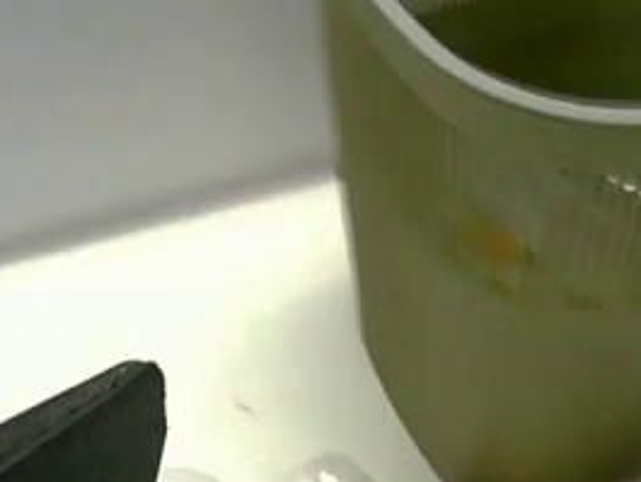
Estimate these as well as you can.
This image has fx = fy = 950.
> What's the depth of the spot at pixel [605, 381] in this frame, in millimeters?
428 mm
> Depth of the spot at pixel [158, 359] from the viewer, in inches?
23.9 in
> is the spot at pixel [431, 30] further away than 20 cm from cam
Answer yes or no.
yes
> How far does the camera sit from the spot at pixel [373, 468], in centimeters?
54.6 cm
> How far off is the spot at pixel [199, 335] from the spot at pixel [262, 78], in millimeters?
173 mm
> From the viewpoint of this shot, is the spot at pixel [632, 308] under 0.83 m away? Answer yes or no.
yes
